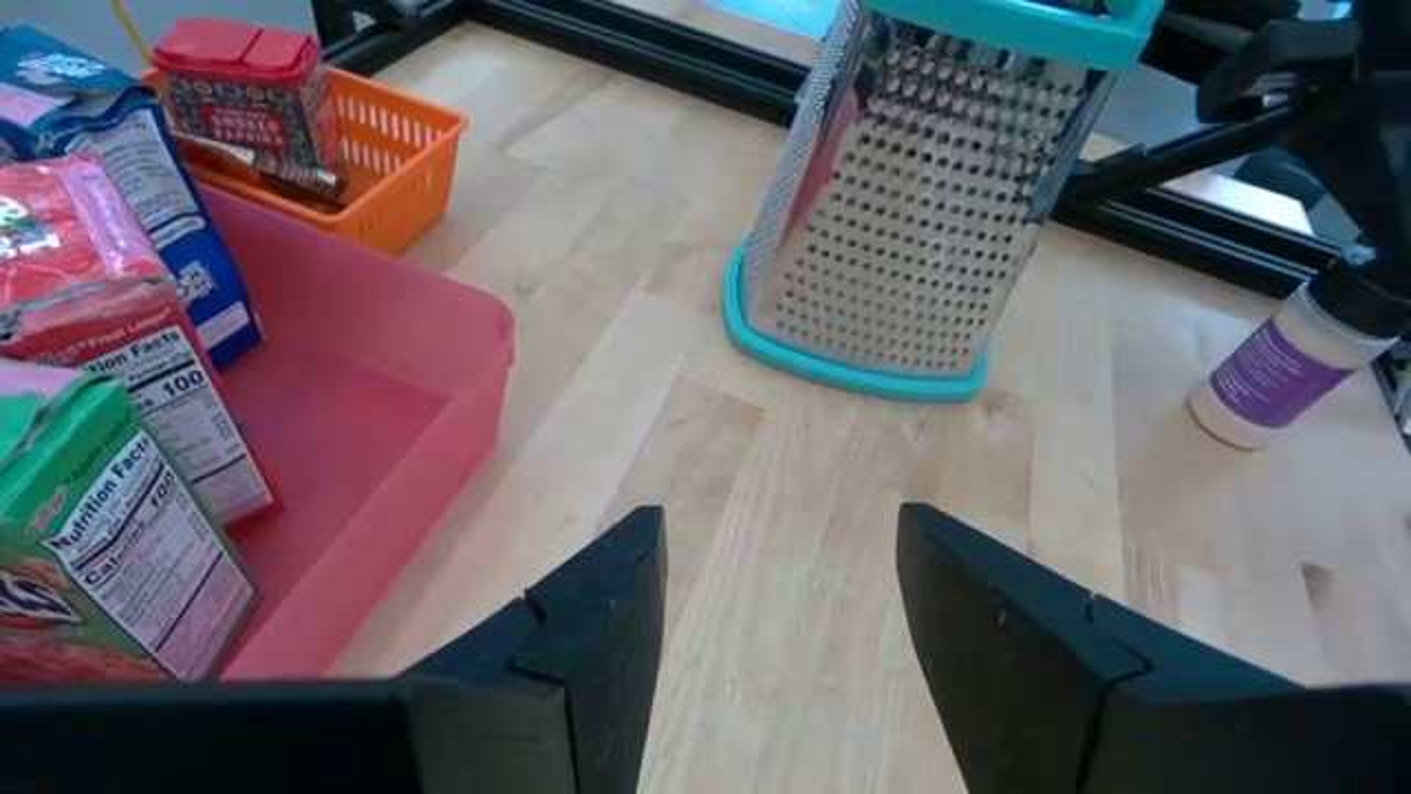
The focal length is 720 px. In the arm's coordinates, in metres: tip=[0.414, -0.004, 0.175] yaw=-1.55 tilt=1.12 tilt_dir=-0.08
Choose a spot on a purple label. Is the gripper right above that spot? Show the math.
Purple label: at (1275, 367)
Spot straight below the gripper: below the picture
Error right in the picture ≈ 0.314 m
Error up in the picture ≈ 0.209 m
Picture right, in the arm's axes = (cos(yaw), sin(yaw)) = (cos(-1.55), sin(-1.55)) = (0.021, -1.000)
Picture up, in the arm's axes = (-sin(yaw), cos(yaw)) = (1.000, 0.021)
Move = error right × picture right + error up × picture up = 0.314 × (0.021, -1.000) + 0.209 × (1.000, 0.021) = (0.216, -0.310) m
Goal = tip + move = (0.414, -0.004) + (0.216, -0.310) = (0.630, -0.314) m
Distance to move = √(0.216² + (-0.310)²) = 0.378 m
Lined up (within 0.02 m)? 0.378 ≥ 0.02, so no
